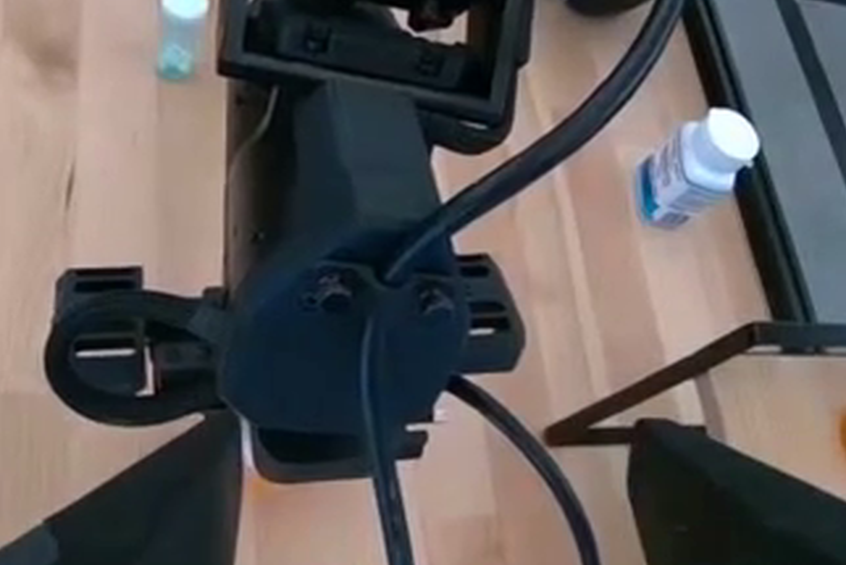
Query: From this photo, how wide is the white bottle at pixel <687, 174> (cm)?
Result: A gripper closing on the white bottle at pixel <687, 174> needs an opening of about 5.3 cm.
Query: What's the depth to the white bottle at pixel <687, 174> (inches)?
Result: The white bottle at pixel <687, 174> has a depth from the camera of 22.3 in.
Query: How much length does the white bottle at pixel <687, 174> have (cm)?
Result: End to end, the white bottle at pixel <687, 174> spans about 9.0 cm.
